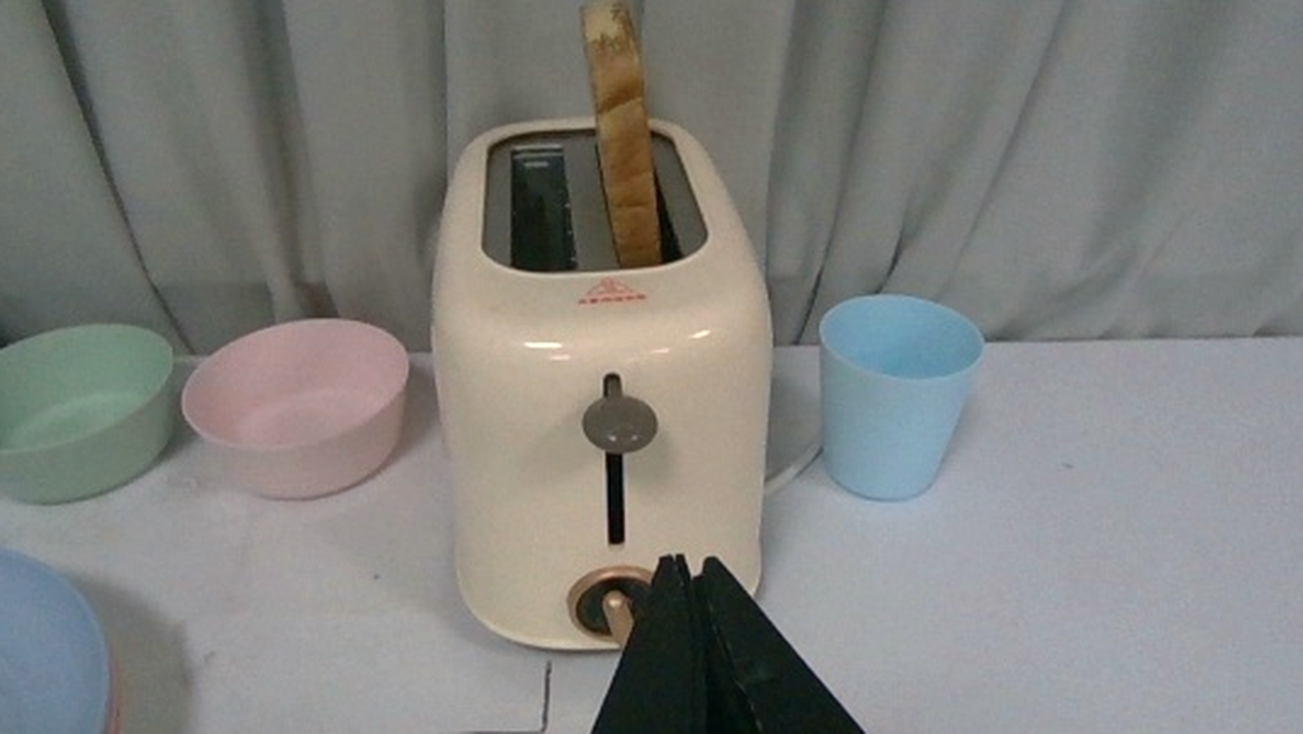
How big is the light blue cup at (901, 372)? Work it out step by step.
Real size ~ 10.1 cm
Edges: (901, 297), (901, 499)
Size in the image = 499 - 297 = 202 px
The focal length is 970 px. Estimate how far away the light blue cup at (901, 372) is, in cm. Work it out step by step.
Distance = focal length * real size / size in the image = 970 * 10.1 / 202 = 48.5 cm
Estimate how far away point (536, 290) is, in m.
0.345
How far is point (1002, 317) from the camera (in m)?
0.583
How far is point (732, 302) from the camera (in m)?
0.342
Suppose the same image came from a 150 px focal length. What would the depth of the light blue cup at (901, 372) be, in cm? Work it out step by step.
Distance = focal length * real size / size in the image = 150 * 10.1 / 202 = 7.5 cm
